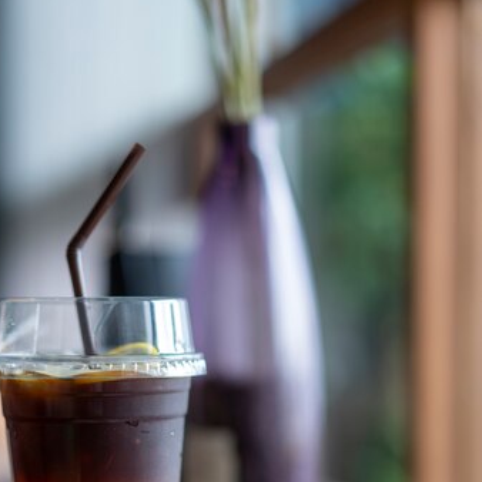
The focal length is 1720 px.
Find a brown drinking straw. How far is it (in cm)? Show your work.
Location: (87, 231)
Edge pixels: (86, 352), (136, 143)
Apparent span = √((136 - 86)² + (352 - 143)²) = 215 px
Real span ≈ 9.9 cm
Distance = focal length · real span / apparent span = 1720 · 9.9 / 215 = 79.2 cm
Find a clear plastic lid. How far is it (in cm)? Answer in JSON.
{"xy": [94, 338], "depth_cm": 78.9}
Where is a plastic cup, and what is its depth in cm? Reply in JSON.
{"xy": [97, 447], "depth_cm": 77.9}
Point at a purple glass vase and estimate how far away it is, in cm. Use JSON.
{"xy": [253, 357], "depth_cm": 106.3}
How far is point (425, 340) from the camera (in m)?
1.428
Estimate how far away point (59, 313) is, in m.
0.795
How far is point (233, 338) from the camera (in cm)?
106.7
